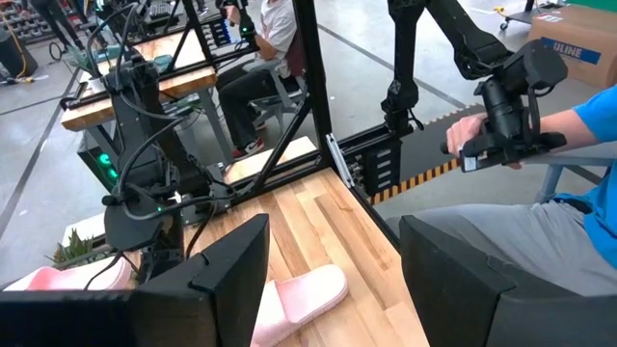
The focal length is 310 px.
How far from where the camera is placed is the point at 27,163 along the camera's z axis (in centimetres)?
290.2

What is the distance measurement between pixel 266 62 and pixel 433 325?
7.285 ft

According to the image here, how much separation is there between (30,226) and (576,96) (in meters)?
4.272

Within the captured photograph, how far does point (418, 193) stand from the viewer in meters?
2.023

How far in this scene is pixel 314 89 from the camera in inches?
29.33

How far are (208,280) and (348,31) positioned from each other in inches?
194.25

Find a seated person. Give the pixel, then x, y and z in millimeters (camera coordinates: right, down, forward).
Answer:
[522, 222], at (585, 127, 856)

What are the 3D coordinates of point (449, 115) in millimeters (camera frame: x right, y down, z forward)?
(1142, -501, 2550)

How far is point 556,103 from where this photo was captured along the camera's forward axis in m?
2.475

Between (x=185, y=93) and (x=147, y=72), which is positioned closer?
(x=147, y=72)

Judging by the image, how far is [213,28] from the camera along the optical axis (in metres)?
2.460

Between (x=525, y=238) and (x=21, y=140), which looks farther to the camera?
(x=21, y=140)

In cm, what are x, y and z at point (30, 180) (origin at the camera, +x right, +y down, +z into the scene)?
(-242.2, 3.8, 267.6)

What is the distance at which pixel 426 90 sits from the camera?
2.969 meters

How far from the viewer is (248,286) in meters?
0.082

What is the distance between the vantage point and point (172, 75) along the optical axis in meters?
1.700

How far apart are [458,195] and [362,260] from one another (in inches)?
60.22

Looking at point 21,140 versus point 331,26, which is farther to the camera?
point 331,26
